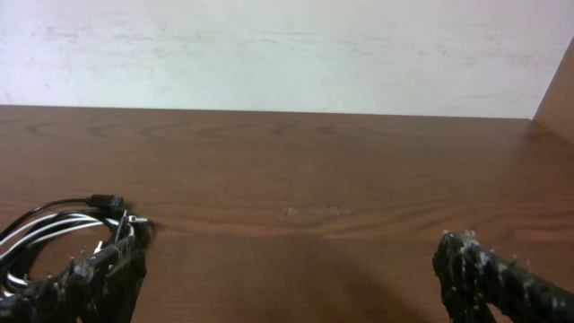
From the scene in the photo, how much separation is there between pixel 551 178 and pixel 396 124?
0.253 meters

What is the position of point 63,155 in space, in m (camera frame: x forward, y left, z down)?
(0.448, 0.344, -0.007)

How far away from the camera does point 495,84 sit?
23.35 inches

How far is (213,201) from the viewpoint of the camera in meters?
0.371

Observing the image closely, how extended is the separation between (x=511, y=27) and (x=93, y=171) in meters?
0.756

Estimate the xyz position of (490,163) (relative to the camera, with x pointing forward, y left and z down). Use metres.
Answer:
(0.470, -0.335, 0.006)

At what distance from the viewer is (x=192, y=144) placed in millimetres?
491

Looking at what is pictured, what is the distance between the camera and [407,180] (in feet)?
1.388

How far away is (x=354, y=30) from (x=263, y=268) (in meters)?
0.453

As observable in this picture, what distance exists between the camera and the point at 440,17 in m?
0.526

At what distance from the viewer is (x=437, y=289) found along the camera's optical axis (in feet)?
0.898

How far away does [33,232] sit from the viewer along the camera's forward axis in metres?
0.298

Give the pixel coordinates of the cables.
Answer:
(54, 228)

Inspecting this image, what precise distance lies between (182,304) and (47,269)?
0.469ft

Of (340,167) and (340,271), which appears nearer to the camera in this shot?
(340,271)

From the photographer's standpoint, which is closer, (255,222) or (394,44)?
(255,222)

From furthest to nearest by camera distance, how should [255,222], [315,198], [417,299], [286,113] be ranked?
[286,113], [315,198], [255,222], [417,299]

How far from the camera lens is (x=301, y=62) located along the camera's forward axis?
56.5 cm
